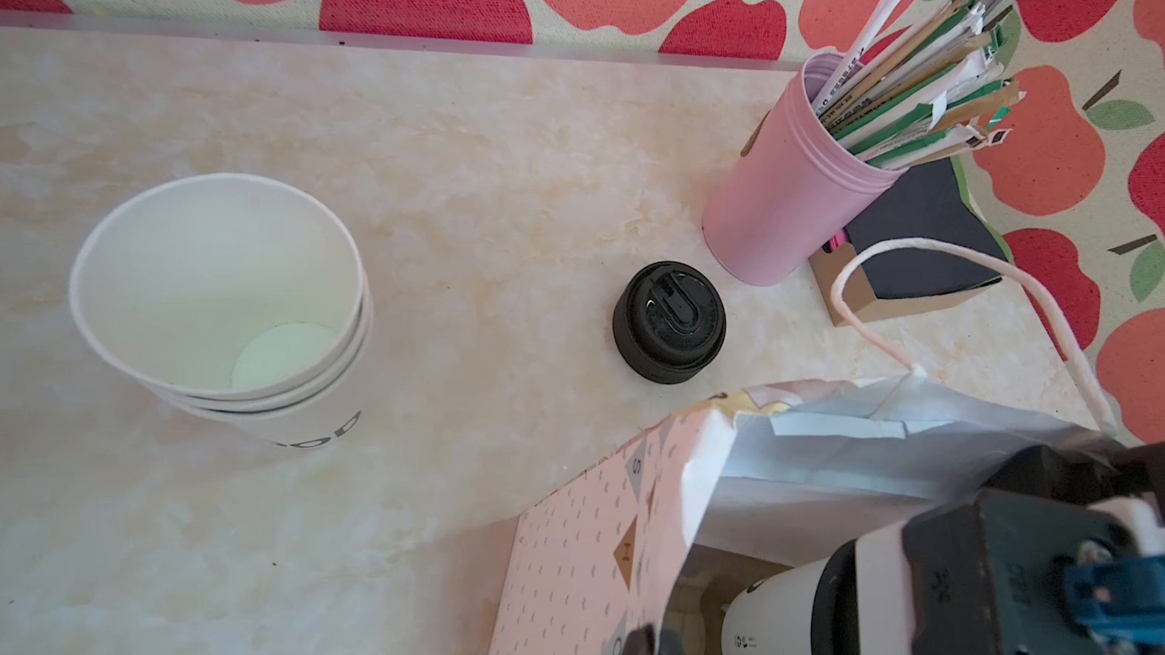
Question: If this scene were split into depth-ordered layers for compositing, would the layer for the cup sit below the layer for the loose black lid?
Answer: No.

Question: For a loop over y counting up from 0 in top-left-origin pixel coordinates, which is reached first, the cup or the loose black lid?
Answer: The loose black lid.

